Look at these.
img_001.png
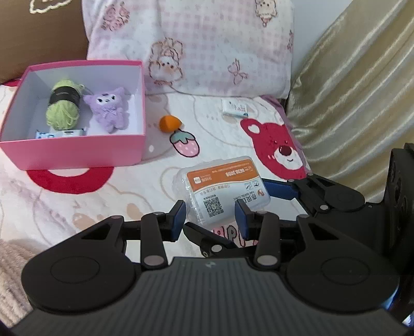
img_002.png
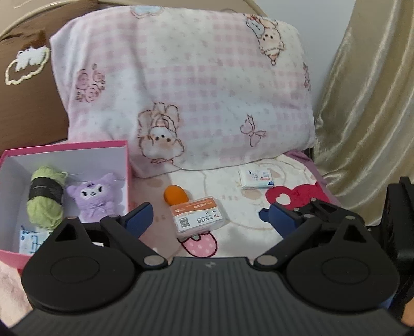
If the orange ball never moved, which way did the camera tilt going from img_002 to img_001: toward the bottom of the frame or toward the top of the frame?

toward the bottom of the frame

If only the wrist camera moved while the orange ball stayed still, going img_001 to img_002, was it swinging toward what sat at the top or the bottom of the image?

the top

